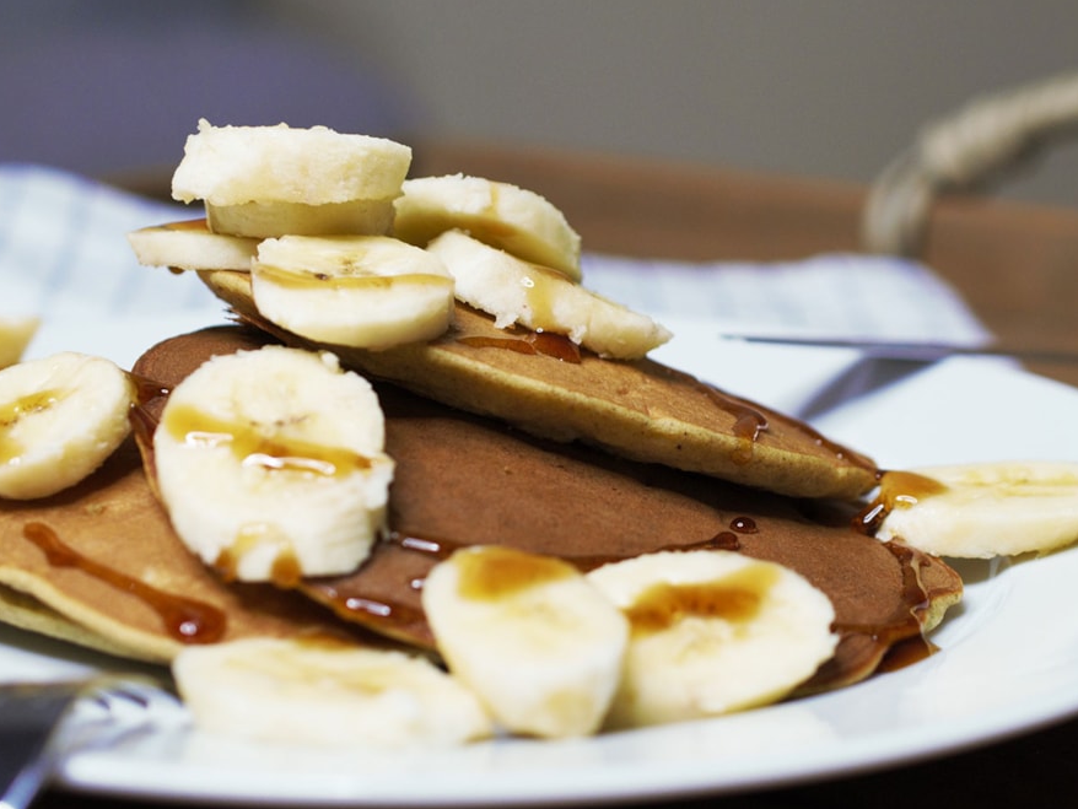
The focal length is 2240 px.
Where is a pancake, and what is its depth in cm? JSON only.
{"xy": [588, 519], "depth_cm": 27.9}
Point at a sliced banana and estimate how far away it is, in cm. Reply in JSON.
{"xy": [323, 695], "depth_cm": 23.4}
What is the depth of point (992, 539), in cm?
30.2
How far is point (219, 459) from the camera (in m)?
0.258
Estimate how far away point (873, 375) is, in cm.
37.9
